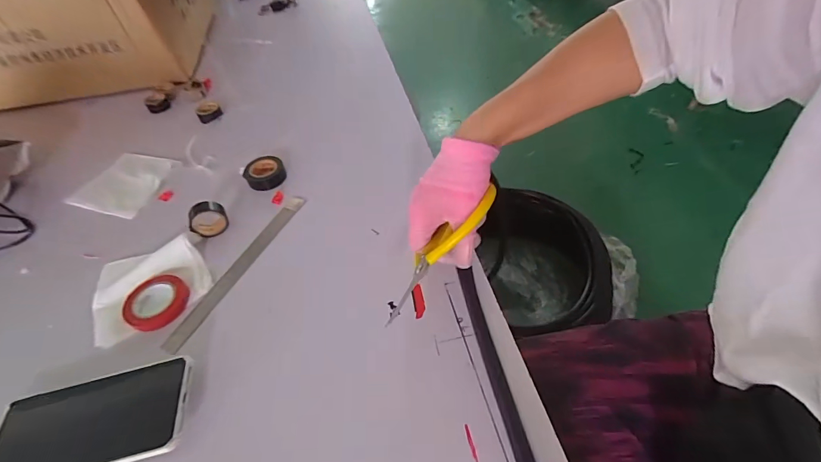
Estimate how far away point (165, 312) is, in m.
0.396
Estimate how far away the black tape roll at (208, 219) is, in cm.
46.7
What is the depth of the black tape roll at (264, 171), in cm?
52.5
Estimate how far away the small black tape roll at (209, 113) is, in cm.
64.1
